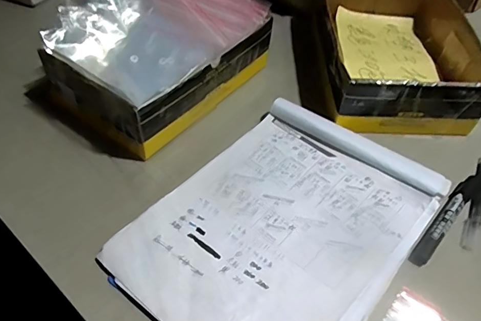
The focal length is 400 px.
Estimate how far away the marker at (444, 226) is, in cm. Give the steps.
Edges: (476, 177), (411, 263)
Actual span parallel to the image plane ≈ 11.4 cm
Span in the image = √((476 − 411)² + (263 − 177)²) = 108 px
Depth = focal length × actual span / span in the image = 400 × 11.4 / 108 = 42.2 cm
